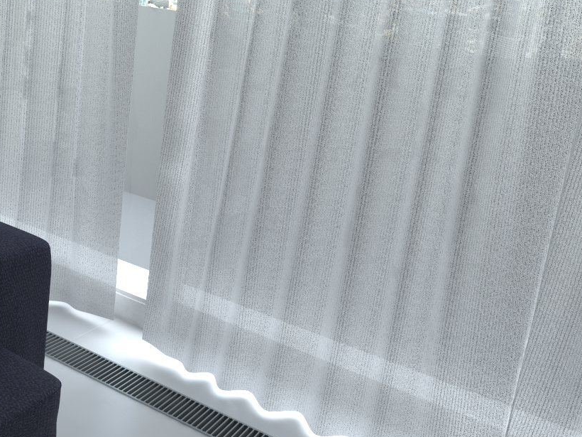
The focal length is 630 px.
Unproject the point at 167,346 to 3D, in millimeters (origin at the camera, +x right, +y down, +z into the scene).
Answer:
(-397, 407, 2054)

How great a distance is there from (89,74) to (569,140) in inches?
57.4

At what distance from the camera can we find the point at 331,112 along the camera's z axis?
64.5 inches

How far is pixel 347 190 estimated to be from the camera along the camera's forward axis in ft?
5.62

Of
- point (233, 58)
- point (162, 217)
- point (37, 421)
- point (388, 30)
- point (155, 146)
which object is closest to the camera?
point (37, 421)

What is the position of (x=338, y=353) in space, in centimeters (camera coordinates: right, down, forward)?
(13, 36, 175)

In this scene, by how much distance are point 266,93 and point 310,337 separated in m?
0.71

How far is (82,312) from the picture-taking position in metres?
2.30

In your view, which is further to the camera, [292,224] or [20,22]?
[20,22]

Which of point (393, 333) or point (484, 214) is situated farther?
point (393, 333)

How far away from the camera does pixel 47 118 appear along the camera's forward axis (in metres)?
2.19

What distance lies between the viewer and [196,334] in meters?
1.97

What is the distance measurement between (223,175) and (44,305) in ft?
2.00

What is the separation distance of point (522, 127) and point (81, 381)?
1426mm

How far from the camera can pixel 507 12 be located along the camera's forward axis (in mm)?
1385

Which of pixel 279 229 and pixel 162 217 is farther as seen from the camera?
pixel 162 217

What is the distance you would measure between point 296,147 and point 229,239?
0.36m

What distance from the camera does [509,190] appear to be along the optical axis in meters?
1.51

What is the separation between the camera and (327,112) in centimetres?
164

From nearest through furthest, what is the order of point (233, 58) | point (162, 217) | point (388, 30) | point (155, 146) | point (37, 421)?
point (37, 421) < point (388, 30) < point (233, 58) < point (162, 217) < point (155, 146)

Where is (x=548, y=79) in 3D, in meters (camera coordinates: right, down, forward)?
(0.58, -0.31, 1.41)

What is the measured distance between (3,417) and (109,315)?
97cm

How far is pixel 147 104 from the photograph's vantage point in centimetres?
210
